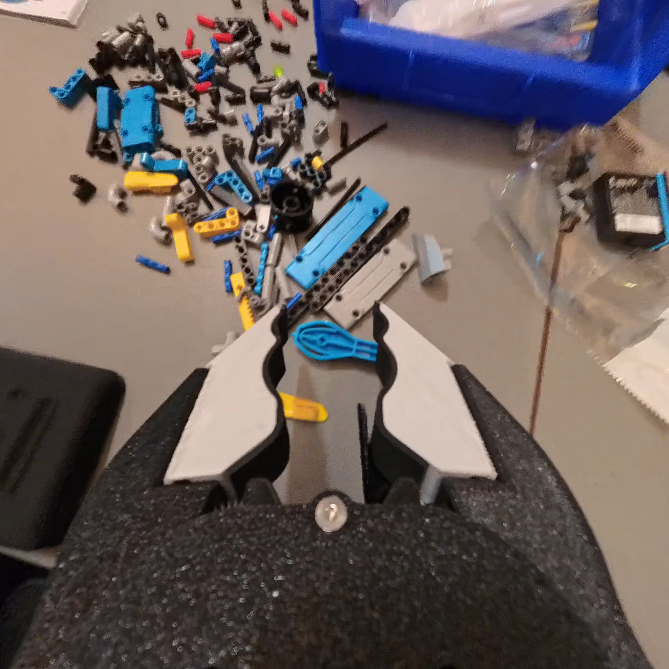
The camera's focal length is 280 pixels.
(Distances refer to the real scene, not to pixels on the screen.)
- pixel (379, 160) / pixel (232, 346) distance: 0.197 metres
- pixel (225, 417) / pixel (208, 315) distance: 0.140 metres
- pixel (190, 128) / pixel (492, 278) distance: 0.257 metres
- depth offset pixel (208, 315) relative to pixel (225, 417): 0.122 metres
